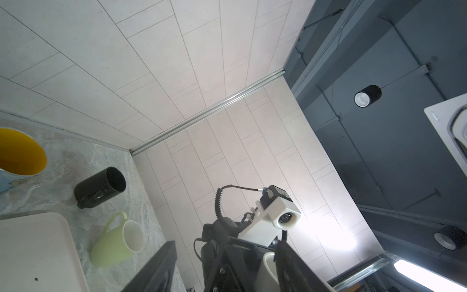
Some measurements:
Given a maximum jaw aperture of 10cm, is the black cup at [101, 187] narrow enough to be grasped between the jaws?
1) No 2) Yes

2

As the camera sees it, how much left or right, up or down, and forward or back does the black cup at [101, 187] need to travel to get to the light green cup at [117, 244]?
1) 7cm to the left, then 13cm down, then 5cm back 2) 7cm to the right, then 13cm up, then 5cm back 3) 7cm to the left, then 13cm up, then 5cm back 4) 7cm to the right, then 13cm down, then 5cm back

4

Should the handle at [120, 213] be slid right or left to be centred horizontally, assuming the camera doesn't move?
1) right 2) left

1

